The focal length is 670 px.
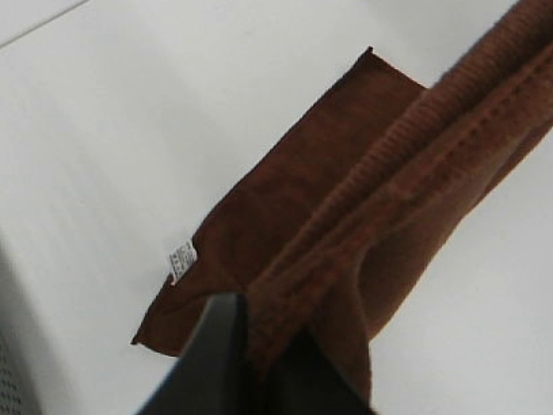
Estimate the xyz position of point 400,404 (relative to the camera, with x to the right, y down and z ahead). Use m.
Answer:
(0.090, 0.143, 0.503)

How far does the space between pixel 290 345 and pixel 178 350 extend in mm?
440

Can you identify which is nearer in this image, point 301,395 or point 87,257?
point 301,395

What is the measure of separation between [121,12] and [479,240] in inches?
15.49

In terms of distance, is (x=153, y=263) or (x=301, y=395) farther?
(x=153, y=263)

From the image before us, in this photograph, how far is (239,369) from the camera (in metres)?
0.093

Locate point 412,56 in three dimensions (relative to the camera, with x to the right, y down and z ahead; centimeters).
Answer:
(12.5, -13.9, 61.4)

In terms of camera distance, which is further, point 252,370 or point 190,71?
point 190,71

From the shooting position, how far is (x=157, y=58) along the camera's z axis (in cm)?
62.2

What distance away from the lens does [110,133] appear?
0.595 meters

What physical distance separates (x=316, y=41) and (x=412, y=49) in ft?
0.291

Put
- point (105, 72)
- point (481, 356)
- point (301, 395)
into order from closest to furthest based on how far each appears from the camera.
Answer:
point (301, 395), point (481, 356), point (105, 72)

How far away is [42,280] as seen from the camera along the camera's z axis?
0.548m

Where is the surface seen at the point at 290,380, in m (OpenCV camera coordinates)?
(0.002, 0.022, 0.089)

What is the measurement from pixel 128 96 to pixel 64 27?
0.349 ft

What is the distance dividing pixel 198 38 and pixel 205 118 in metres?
0.088

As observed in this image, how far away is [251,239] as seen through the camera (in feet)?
1.810

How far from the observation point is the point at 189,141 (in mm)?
589

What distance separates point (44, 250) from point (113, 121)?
0.427 feet

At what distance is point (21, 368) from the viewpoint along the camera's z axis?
1.703 ft

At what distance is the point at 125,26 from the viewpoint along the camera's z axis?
25.07 inches

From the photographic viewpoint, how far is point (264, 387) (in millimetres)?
95

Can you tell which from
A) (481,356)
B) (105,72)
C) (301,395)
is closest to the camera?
(301,395)
